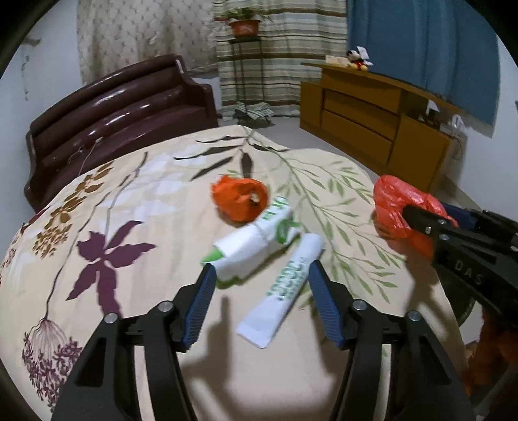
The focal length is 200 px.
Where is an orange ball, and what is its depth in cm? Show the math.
Position in the image: (240, 201)
Edges: (212, 196), (267, 204)
Apparent span = sqrt((267 - 212)^2 + (204 - 196)^2) = 56 px
True span ≈ 5.2 cm
Distance = focal length * true span / apparent span = 200 * 5.2 / 56 = 18.6 cm
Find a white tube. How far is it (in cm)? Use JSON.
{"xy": [285, 291], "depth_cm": 13.1}
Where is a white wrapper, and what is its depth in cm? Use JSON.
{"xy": [249, 244], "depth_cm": 14.1}
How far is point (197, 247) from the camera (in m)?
0.172
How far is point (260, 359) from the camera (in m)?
0.105
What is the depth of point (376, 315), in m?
0.065
